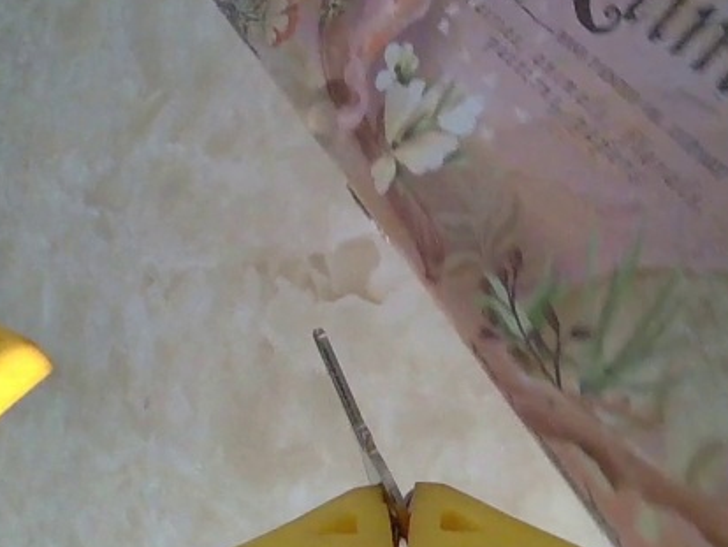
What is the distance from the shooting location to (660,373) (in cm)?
11.8

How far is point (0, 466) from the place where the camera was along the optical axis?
48.4cm

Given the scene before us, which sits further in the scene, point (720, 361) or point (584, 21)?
point (584, 21)

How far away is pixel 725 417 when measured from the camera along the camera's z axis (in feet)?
0.360

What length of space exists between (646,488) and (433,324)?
0.141m

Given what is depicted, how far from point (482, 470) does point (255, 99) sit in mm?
208

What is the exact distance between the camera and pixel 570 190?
0.133 meters

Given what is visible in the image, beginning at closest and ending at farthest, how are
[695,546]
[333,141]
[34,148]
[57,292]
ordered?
1. [695,546]
2. [333,141]
3. [57,292]
4. [34,148]

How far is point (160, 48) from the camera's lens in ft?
1.330

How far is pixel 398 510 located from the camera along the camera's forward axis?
0.274 feet

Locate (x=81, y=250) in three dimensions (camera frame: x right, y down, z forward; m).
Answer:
(-0.178, -0.015, 0.441)

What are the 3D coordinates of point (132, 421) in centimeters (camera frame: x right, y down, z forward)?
(-12.5, 8.0, 38.1)

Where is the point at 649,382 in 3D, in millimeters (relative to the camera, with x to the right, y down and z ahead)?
(50, 19, 119)

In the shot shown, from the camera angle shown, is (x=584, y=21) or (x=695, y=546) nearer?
(x=695, y=546)

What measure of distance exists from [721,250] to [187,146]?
31.2cm

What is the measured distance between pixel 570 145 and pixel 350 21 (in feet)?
0.244

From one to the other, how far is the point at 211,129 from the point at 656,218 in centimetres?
28.3

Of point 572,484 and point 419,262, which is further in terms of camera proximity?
point 419,262

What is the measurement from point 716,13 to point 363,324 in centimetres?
18.4

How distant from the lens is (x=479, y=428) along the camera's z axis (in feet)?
0.779

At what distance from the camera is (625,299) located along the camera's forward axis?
0.404 ft

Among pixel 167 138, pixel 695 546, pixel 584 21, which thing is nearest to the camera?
pixel 695 546

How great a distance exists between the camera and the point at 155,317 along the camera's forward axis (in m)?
0.378
